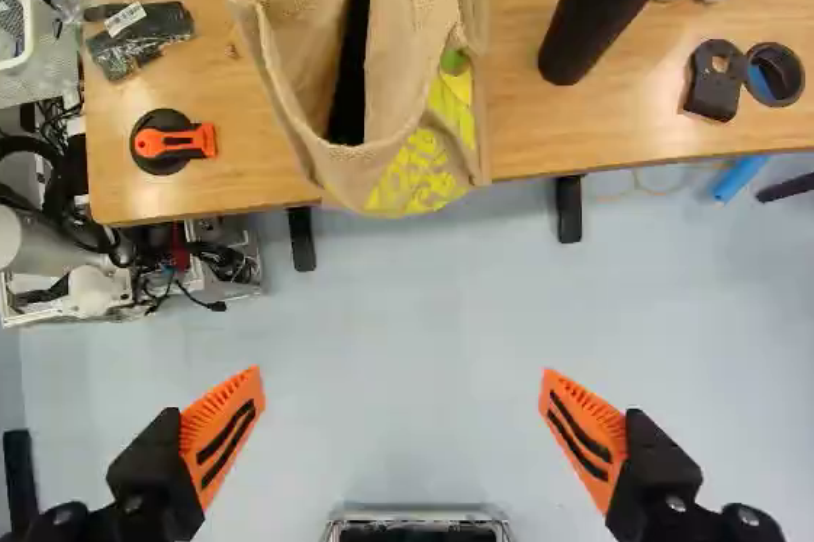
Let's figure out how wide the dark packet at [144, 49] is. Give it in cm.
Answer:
8.3 centimetres or so.
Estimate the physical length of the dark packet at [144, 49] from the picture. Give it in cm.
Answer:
I'd put the dark packet at [144, 49] at 14.5 centimetres.
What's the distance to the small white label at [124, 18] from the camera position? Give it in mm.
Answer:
Maybe 447 millimetres.
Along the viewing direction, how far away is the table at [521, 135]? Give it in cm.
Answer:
It's 44.5 centimetres away.
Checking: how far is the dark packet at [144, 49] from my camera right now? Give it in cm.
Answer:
Maybe 45.0 centimetres.
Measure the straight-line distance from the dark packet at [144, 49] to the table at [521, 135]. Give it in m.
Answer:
About 0.506 metres apart.
